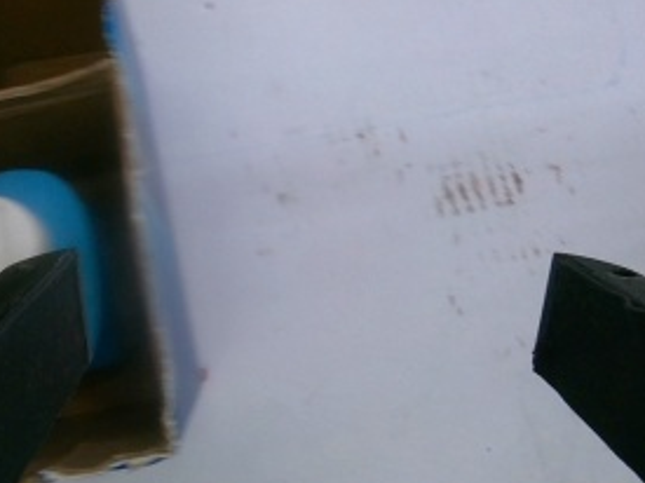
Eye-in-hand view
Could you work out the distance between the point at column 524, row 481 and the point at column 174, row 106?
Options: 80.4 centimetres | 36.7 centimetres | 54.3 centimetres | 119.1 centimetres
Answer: 36.7 centimetres
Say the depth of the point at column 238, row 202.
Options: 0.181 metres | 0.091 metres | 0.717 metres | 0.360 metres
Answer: 0.360 metres
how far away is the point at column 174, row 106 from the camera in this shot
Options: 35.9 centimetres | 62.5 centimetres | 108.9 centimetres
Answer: 35.9 centimetres
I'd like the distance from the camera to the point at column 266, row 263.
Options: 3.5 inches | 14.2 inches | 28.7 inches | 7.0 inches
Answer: 14.2 inches
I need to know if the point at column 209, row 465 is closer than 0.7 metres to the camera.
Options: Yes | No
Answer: Yes
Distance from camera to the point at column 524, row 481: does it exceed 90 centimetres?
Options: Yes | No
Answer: No
